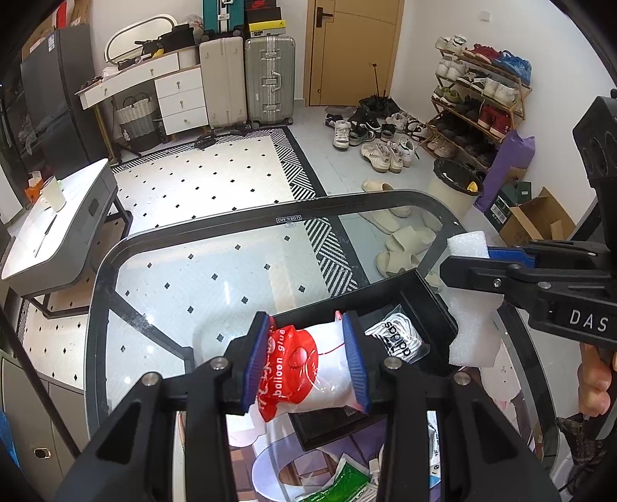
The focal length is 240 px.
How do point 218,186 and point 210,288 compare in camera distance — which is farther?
point 218,186

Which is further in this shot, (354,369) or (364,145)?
(364,145)

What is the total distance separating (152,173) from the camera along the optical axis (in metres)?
1.23

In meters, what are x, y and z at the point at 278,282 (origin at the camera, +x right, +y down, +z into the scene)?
(-0.098, 0.087, 0.805)

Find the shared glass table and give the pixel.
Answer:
(116, 270)

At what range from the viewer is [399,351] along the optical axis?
0.22m

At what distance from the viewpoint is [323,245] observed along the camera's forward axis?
2.966ft

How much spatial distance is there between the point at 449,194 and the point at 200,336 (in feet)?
3.44

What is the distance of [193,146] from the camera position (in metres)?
1.42

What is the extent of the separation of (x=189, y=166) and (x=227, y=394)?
1497 millimetres

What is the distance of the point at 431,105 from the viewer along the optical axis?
1532 mm

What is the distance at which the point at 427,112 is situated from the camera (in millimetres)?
1612

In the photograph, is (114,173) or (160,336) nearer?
(160,336)

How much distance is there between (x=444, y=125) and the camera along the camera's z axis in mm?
1306

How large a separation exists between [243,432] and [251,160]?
53.17 inches

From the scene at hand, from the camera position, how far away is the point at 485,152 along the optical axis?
109.1cm

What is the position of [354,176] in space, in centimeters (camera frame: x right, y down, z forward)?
(25.7, -43.4, 122.0)

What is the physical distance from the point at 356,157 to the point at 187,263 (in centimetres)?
113.9
